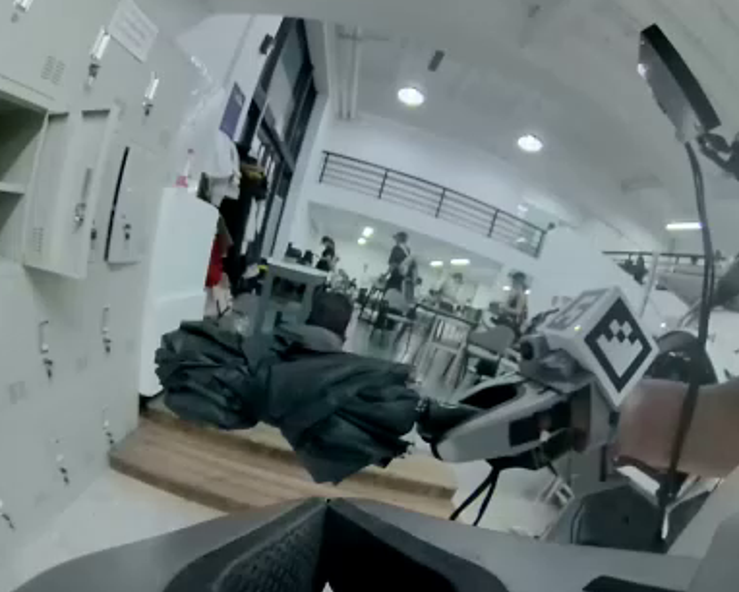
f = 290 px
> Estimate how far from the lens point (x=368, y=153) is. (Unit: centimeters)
Approximately 608.8 cm.
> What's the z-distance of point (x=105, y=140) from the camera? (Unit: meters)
Approximately 0.490 m.
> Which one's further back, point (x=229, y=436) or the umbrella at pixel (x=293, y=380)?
Point (x=229, y=436).
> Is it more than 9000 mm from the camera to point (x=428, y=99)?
No.
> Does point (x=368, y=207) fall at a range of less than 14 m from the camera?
Yes.
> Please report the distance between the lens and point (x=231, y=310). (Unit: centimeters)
Approximately 247.5 cm.
